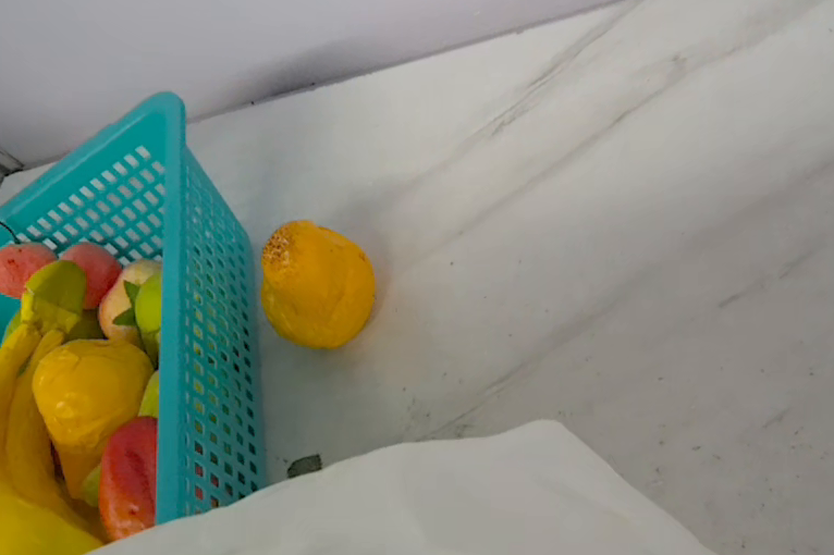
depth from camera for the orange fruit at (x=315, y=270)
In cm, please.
38.2
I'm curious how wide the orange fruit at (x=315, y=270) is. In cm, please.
6.3
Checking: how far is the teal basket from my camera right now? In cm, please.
49.8
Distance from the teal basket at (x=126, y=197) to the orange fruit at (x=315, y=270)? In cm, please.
19.0
